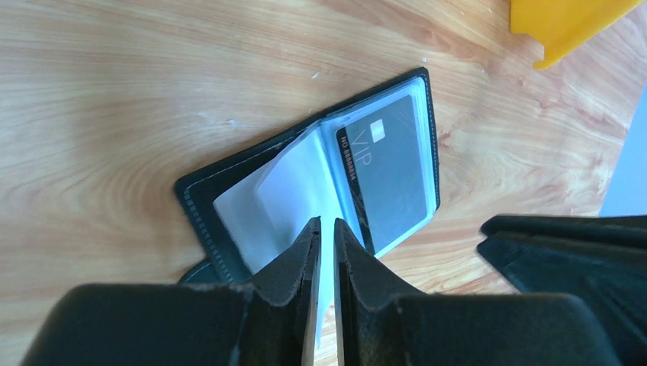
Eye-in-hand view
(1) In metres, what are the coordinates of the grey credit card in a camera-aligned frame (x right, y down, z forward) whose origin is the gripper's fingertip point?
Solution: (0.028, -0.043, 0.028)
